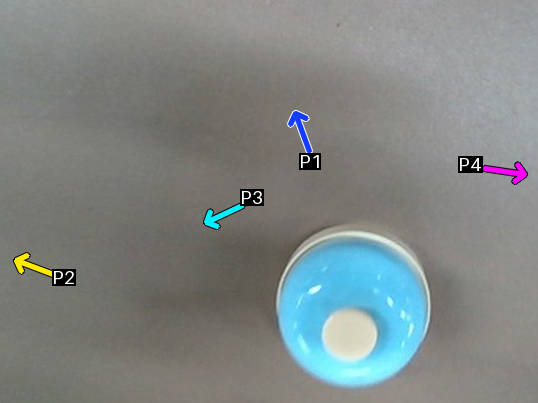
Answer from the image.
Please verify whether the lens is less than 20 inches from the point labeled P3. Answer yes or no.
Yes
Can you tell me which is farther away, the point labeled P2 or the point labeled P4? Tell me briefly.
That's the point labeled P2.
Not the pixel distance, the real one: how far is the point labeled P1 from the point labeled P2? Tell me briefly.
That's roughly 5.4 inches.
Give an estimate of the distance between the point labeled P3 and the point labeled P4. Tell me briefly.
Just about 5.2 inches.
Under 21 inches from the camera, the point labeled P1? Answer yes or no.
Yes
